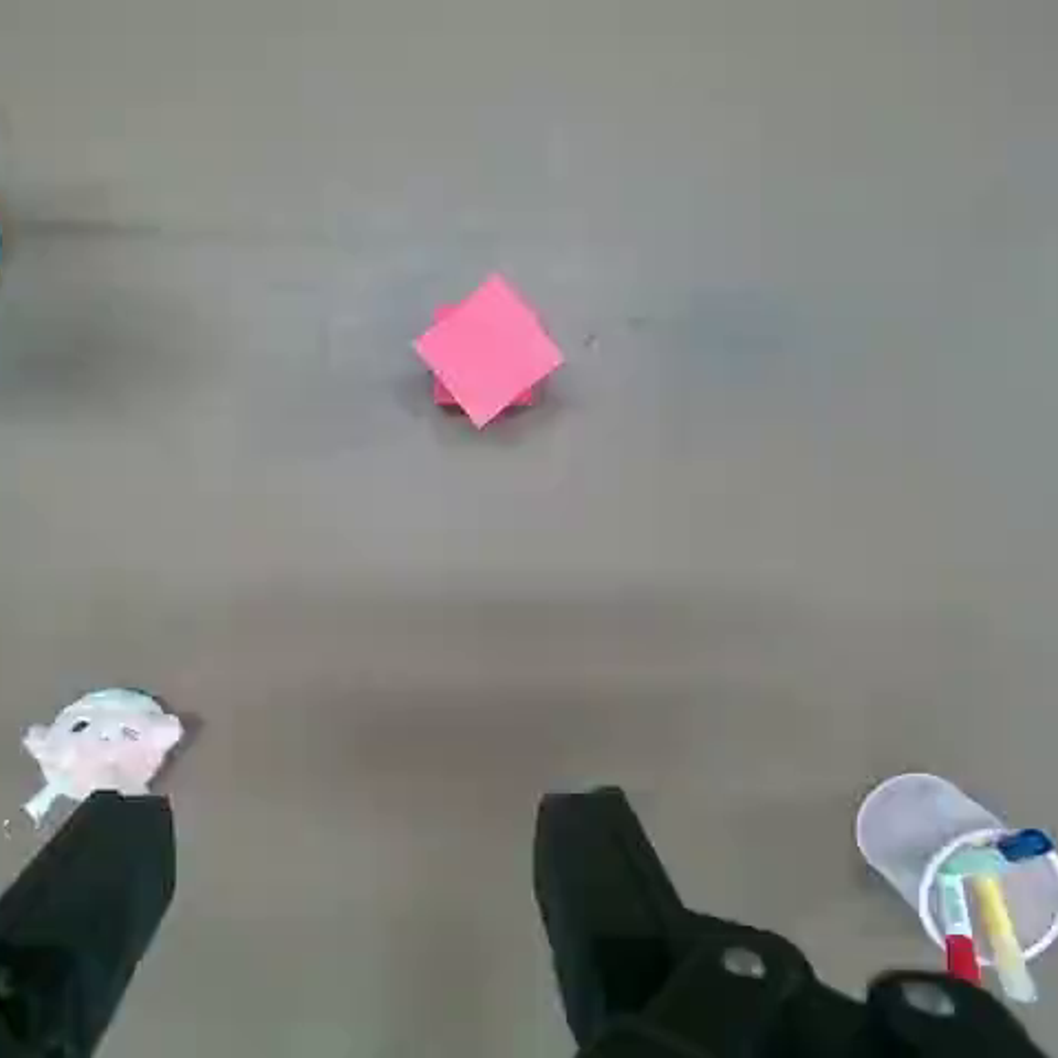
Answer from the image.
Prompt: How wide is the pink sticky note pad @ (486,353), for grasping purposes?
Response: 6.2 centimeters

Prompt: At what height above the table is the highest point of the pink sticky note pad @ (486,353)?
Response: 12.3 centimeters

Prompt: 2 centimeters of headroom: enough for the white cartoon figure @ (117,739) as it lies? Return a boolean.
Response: false

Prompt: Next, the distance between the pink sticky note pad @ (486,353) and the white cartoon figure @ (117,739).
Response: 36.3 centimeters

